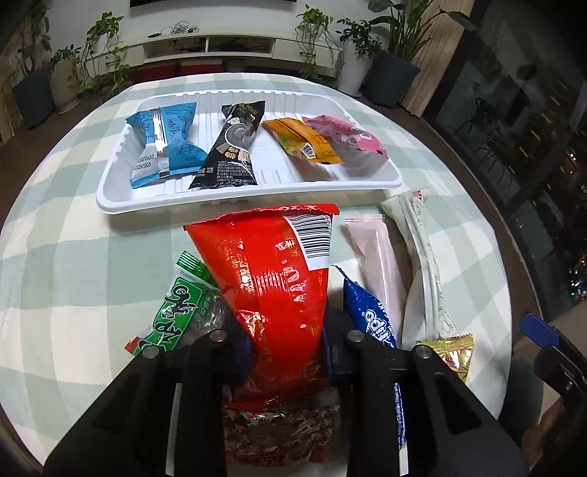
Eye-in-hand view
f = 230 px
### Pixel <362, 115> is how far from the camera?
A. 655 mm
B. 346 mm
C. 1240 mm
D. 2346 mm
B. 346 mm

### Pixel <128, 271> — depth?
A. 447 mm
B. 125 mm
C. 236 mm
B. 125 mm

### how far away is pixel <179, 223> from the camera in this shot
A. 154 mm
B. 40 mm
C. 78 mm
A. 154 mm

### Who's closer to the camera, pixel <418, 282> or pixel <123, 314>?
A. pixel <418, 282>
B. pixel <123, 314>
B. pixel <123, 314>

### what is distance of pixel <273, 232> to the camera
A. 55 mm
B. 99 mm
B. 99 mm

